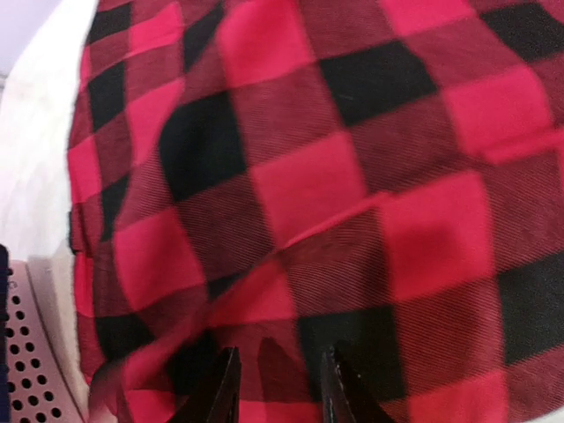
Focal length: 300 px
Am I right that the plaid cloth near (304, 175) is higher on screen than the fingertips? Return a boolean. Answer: True
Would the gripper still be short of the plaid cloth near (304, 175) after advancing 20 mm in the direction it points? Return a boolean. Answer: True
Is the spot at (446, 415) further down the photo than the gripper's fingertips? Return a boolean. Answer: True
